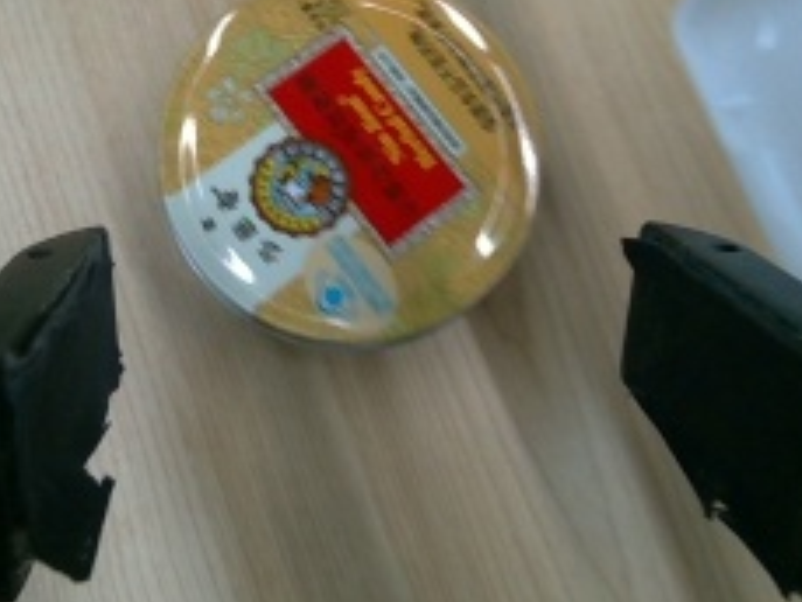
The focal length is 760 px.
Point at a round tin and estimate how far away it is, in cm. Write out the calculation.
Position in the image: (351, 155)
Opposite edges: (162, 159), (534, 159)
Size in pixels = 534 - 162 = 372 px
Physical size ≈ 6.6 cm
Distance = focal length · physical size / size in pixels = 760 · 6.6 / 372 = 13.5 cm
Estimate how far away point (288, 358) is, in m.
0.153
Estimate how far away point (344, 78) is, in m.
0.138
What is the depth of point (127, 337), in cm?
15.2
